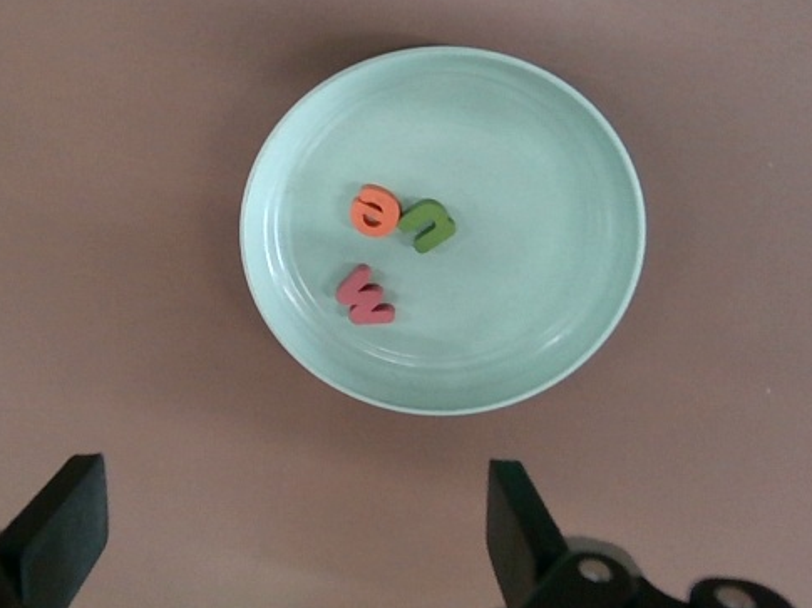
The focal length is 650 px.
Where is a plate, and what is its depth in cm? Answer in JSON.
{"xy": [543, 216], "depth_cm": 33.0}
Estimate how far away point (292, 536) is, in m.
0.441
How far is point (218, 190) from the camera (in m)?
0.350
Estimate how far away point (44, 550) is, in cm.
11.8
